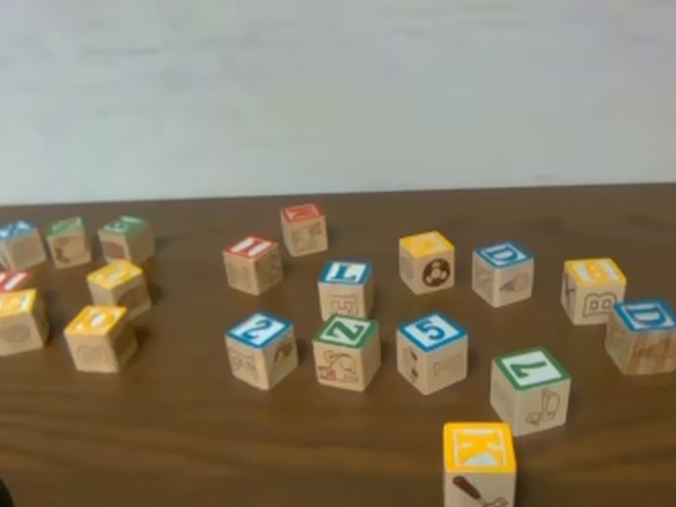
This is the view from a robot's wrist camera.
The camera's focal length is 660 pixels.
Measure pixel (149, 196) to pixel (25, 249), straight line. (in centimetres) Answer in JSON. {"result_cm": 14.6}
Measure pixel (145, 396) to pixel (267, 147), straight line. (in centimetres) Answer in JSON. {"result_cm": 30.0}
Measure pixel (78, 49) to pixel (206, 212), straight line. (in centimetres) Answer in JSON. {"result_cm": 18.0}
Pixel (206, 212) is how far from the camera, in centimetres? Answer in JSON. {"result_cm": 61.7}
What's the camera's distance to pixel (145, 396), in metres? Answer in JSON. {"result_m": 0.385}
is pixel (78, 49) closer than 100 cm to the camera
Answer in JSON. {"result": true}
